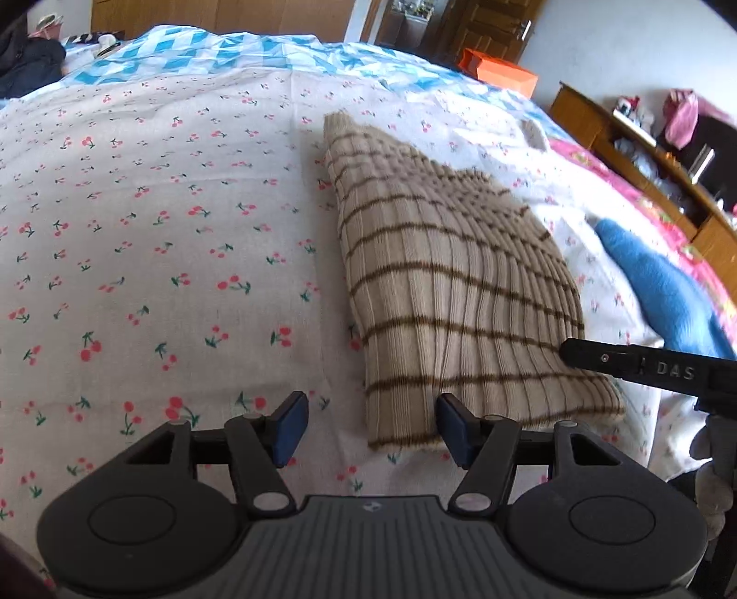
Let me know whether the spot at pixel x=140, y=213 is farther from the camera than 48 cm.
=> No
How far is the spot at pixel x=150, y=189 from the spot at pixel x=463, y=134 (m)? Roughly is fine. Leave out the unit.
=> 0.42
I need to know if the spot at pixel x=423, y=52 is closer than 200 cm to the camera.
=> No
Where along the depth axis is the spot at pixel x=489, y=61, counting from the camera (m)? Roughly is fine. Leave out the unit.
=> 0.90
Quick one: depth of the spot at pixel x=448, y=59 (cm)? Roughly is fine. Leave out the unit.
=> 239
